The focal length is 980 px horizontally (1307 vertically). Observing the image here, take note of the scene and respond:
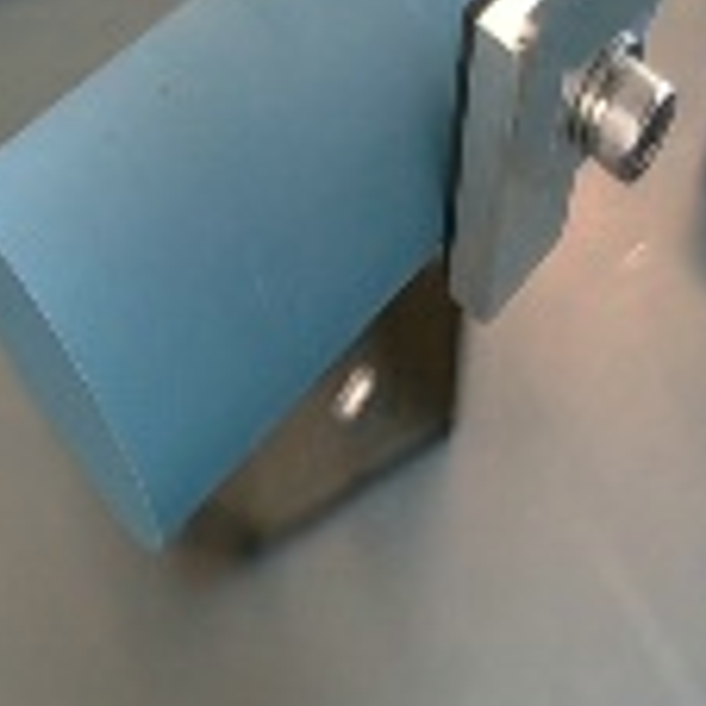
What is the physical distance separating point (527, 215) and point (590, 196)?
1.022 feet

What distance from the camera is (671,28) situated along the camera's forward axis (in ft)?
1.557

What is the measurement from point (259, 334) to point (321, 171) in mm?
16

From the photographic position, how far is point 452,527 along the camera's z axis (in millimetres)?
348

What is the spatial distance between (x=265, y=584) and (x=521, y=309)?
5.29 inches

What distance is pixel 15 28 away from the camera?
481 mm

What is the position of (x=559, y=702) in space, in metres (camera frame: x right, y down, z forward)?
(0.066, 0.085, 0.317)

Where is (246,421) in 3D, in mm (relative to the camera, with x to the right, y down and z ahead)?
(-13, 6, 118)

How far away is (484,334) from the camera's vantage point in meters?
0.387

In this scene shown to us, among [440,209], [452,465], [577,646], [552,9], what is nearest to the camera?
[552,9]

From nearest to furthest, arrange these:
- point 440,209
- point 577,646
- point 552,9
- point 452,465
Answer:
1. point 552,9
2. point 440,209
3. point 577,646
4. point 452,465

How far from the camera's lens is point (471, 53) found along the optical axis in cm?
10.8

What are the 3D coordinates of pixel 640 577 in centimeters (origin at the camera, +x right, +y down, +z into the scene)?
(9.9, 5.8, 33.8)

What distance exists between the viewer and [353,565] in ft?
1.118

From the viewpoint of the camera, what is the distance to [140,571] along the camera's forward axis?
341 mm

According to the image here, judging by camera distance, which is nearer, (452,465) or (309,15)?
(309,15)

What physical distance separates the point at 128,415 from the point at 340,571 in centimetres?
24.2

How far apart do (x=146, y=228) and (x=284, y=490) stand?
24.5 centimetres

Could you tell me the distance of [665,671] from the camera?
322 millimetres

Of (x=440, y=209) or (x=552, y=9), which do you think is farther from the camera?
(x=440, y=209)

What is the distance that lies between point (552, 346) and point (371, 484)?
8.6 cm

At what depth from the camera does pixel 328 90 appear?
0.384 feet

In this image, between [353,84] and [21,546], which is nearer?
[353,84]
